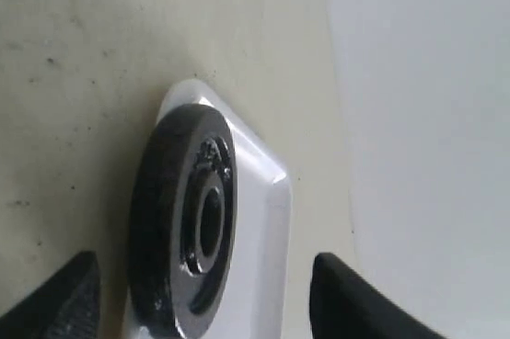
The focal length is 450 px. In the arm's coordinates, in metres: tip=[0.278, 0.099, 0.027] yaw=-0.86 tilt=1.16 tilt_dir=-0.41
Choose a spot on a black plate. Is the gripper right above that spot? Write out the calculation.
Black plate: pixel (165, 235)
Spot straight below the gripper: (72, 265)
Offset right in the picture ~ 0.010 m
Offset up in the picture ~ 0.010 m
Picture right, in the arm's axes = (cos(yaw), sin(yaw)) = (cos(-0.86), sin(-0.86)) = (0.652, -0.758)
Picture up, in the arm's axes = (-sin(yaw), cos(yaw)) = (0.758, 0.652)
Move = offset right * picture right + offset up * picture up = 0.010 * (0.652, -0.758) + 0.010 * (0.758, 0.652) = (0.014, -0.001) m
Target = tip + move = (0.278, 0.099) + (0.014, -0.001) = (0.292, 0.098) m
Distance to move = sqrt(0.014**2 + (-0.001)**2) = 0.014 m
Lined up (within 0.02 m)? 0.014 < 0.02, so yes
